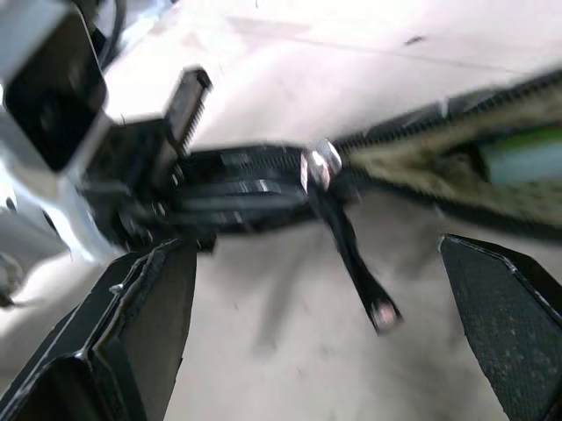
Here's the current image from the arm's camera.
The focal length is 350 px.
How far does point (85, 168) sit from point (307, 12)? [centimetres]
27.0 cm or so.
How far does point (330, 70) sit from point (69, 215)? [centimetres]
20.1 cm or so.
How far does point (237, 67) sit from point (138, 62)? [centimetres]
20.7 cm or so.
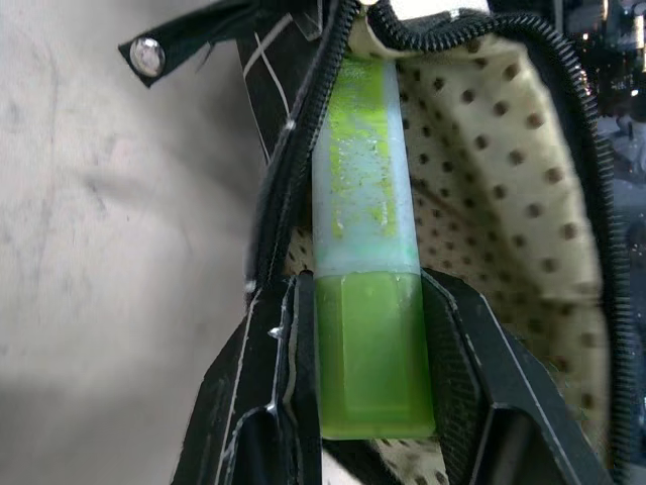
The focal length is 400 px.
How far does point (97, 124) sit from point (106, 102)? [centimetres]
0.9 cm or so.
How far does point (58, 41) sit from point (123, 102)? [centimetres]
2.5 cm or so.
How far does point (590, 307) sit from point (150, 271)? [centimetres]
13.4 cm or so.
